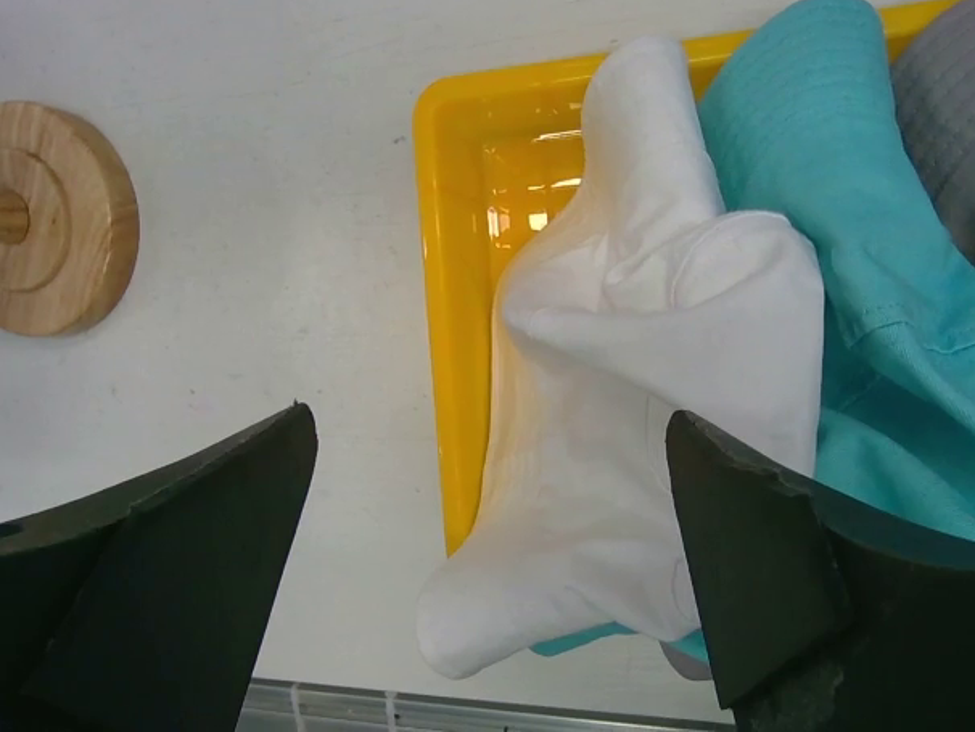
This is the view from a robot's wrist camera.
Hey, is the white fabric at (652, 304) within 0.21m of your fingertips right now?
Yes

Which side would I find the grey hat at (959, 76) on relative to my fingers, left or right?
Right!

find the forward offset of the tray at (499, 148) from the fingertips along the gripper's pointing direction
The tray is 0.22m ahead.

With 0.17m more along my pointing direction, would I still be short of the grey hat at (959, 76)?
No

